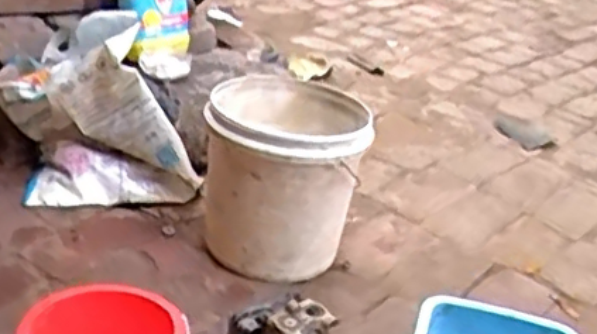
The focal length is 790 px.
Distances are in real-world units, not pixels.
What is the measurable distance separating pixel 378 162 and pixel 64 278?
2.553ft

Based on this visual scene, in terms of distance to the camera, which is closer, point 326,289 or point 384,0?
point 326,289

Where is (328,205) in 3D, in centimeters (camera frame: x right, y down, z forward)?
(4.7, 6.0, 124.1)

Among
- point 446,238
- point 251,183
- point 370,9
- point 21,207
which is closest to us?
point 251,183

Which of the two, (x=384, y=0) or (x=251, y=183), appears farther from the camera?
(x=384, y=0)

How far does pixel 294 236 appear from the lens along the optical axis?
1.240 metres

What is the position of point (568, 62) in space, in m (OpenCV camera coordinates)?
(0.873, -0.338, 2.588)

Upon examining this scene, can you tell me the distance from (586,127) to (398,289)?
1.039 meters

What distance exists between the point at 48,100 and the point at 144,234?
28.9cm

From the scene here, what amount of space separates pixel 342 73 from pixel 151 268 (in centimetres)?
114.4

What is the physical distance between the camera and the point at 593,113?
212.3 centimetres

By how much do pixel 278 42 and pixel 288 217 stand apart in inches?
48.22

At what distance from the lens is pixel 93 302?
991 millimetres

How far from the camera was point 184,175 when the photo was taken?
55.80 inches

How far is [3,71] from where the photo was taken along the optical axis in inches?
53.92

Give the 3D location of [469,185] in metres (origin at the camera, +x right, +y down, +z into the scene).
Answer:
(0.368, 0.040, 1.708)

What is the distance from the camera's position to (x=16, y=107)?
137.3cm

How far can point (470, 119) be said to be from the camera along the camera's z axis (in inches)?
81.91

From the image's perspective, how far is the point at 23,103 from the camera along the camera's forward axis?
1367 mm

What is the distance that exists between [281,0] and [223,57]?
118.6cm

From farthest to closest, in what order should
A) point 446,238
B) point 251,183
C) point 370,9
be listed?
point 370,9 → point 446,238 → point 251,183

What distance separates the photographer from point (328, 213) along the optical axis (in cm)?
124.4

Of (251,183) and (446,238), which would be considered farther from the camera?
(446,238)
